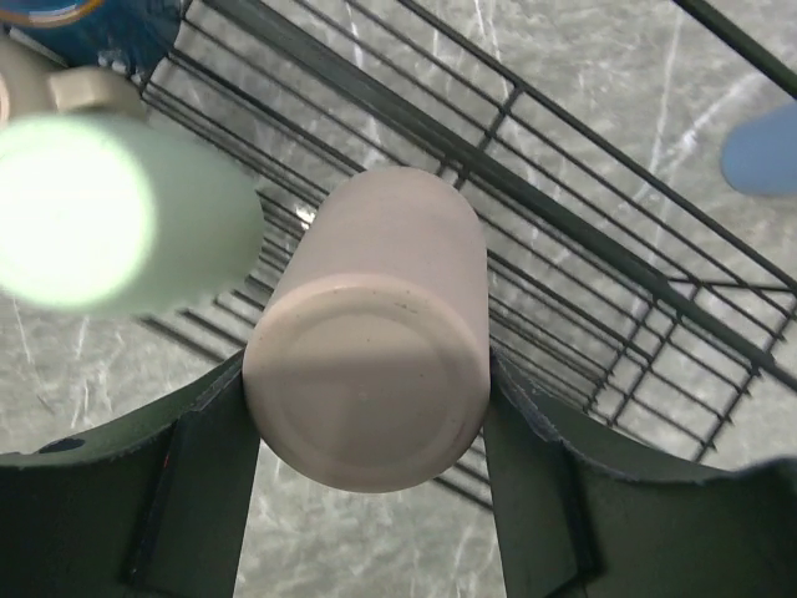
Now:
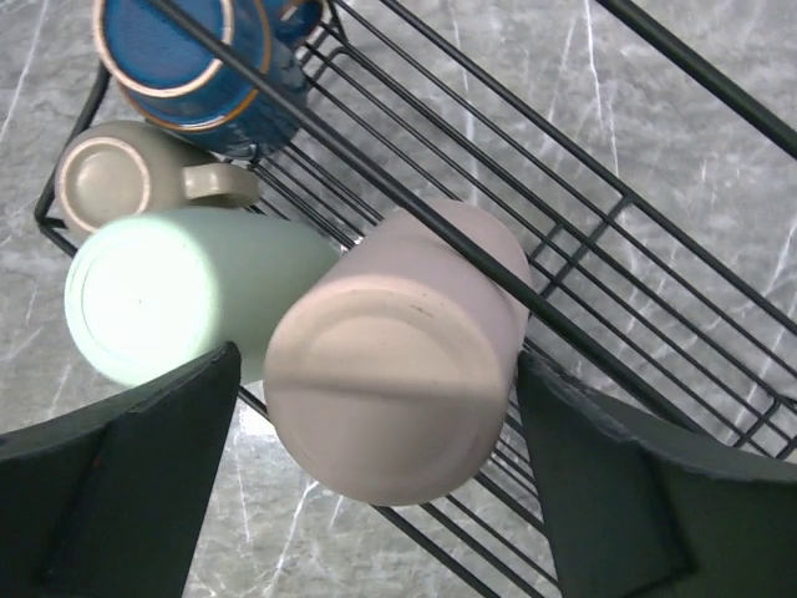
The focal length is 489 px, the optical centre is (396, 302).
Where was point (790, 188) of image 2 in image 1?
[654, 89]
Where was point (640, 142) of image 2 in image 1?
[522, 55]
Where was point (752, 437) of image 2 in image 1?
[646, 322]
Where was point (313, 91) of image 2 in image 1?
[182, 28]
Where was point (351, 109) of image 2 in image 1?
[229, 42]
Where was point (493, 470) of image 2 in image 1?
hidden
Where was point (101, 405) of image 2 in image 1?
on the gripper
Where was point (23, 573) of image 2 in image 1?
on the gripper
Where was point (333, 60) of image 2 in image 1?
out of view
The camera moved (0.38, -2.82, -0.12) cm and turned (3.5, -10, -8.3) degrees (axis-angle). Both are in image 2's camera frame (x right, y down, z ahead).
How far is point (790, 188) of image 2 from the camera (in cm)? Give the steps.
In image 1: (654, 89)
Lens distortion: small
Corrected for the turn = (654, 89) rotated by (-3.5, 10, 8.3) degrees = (798, 149)
Shift in y = 149 - 188 = -39 px
Pixels from centre = 149 - 302 = -153 px
Depth = (focal length · move down - pixels from centre · move ahead) / shift = (489 · (-2.82) - (-153) · (-0.12)) / (-39) = (-1378.98 - 18.36) / (-39) = -1397.34 / (-39) = 35.8 cm
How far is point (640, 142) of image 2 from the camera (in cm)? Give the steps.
In image 1: (522, 55)
Lens distortion: small
Corrected for the turn = (522, 55) rotated by (-3.5, 10, 8.3) degrees = (648, 104)
Shift in y = 104 - 142 = -38 px
Pixels from centre = 104 - 302 = -198 px
Depth = (focal length · move down - pixels from centre · move ahead) / shift = (489 · (-2.82) - (-198) · (-0.12)) / (-38) = (-1378.98 - 23.76) / (-38) = -1402.74 / (-38) = 36.9 cm
